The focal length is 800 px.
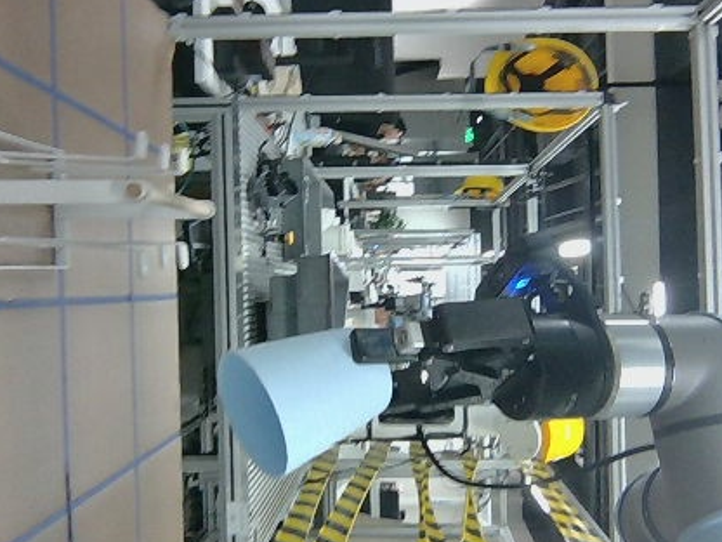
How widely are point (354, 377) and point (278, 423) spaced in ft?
0.199

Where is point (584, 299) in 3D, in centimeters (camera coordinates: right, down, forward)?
(15.6, 2.0, 55.7)

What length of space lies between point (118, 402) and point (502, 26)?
85.1 cm

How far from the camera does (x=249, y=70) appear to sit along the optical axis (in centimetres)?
209.1

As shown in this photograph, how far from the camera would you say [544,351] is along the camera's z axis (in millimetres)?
512

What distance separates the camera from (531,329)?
512 mm

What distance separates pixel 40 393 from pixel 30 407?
0.026 metres

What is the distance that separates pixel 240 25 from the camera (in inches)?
53.79

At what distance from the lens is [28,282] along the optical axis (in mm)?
847

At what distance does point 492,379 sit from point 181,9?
1.085 metres

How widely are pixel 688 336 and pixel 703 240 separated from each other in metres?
0.839

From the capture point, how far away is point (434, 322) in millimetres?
494

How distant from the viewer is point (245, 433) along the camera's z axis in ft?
1.640

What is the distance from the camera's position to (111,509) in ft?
3.517

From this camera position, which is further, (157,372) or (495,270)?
(157,372)

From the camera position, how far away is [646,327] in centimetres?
55.4

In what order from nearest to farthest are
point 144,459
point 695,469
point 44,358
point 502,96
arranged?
point 695,469 → point 44,358 → point 144,459 → point 502,96

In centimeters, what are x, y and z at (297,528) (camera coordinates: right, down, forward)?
(-17.6, 71.7, 223.1)

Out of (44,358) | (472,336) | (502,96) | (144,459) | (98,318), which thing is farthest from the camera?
(502,96)

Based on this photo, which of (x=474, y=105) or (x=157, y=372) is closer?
(x=157, y=372)

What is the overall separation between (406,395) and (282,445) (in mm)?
101

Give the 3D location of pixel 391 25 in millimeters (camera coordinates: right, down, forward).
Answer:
(52, -412, 1361)

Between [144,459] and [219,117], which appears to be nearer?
[144,459]
